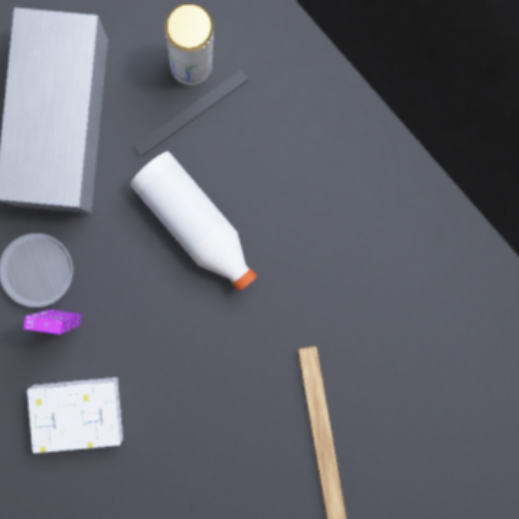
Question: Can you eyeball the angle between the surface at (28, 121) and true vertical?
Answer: 90°

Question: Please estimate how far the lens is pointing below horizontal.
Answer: 85°

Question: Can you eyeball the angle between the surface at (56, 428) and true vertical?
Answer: 90°

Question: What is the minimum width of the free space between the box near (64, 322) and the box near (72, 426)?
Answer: 71 millimeters

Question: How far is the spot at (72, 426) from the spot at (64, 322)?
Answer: 151 millimeters

